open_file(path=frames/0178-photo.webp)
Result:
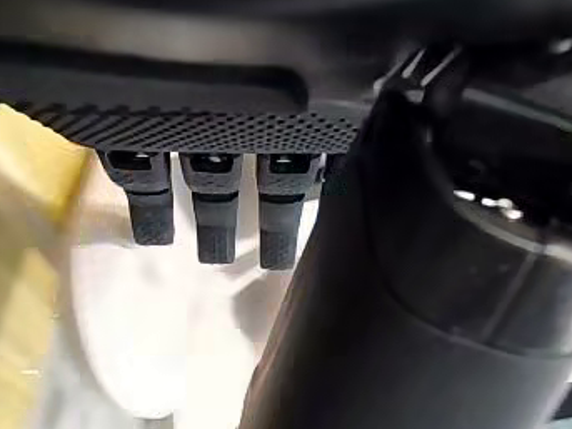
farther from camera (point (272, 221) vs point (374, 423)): point (272, 221)
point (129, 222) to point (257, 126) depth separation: 14.0 centimetres
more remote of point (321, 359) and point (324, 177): point (324, 177)
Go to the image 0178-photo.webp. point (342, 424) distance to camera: 6.2 centimetres
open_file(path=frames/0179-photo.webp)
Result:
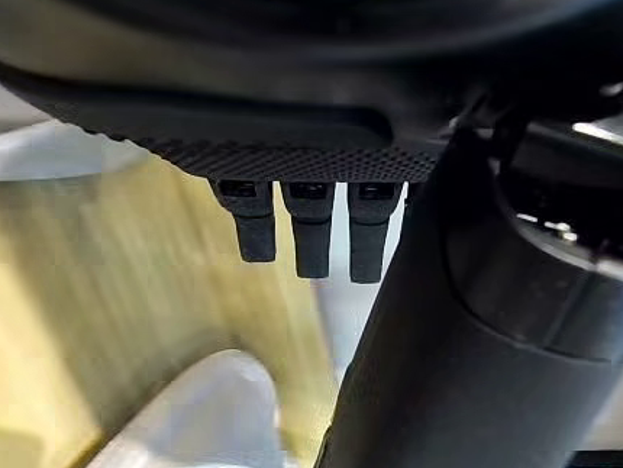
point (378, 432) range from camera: 6.8 centimetres
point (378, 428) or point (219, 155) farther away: point (219, 155)
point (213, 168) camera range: 9.3 centimetres
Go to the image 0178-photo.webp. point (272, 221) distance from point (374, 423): 11.9 centimetres
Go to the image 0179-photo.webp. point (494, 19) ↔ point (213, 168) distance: 6.1 centimetres
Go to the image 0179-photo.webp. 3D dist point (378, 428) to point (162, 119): 5.8 centimetres
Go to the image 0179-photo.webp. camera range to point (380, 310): 6.8 centimetres
